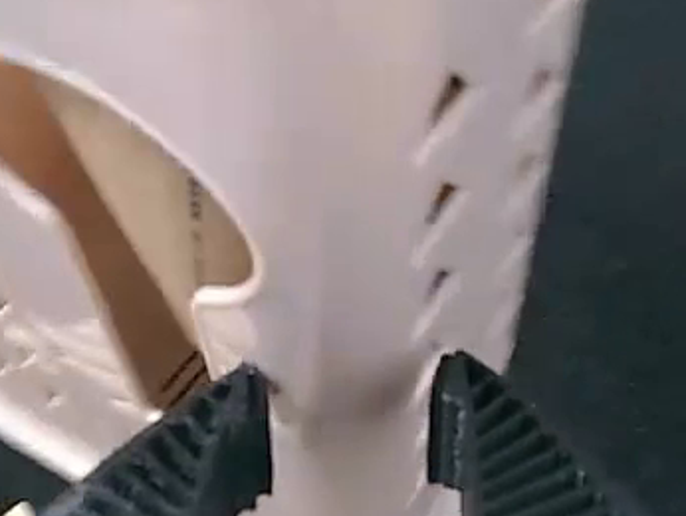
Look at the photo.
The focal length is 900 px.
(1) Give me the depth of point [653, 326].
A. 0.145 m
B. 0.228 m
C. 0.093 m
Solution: B
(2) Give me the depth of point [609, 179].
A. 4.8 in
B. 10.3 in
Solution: B
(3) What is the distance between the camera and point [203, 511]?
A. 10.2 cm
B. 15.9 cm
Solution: A
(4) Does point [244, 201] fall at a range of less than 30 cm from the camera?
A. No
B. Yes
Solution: B
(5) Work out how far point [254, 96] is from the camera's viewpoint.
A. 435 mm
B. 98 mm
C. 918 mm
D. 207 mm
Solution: B
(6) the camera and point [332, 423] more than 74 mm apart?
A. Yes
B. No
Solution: A
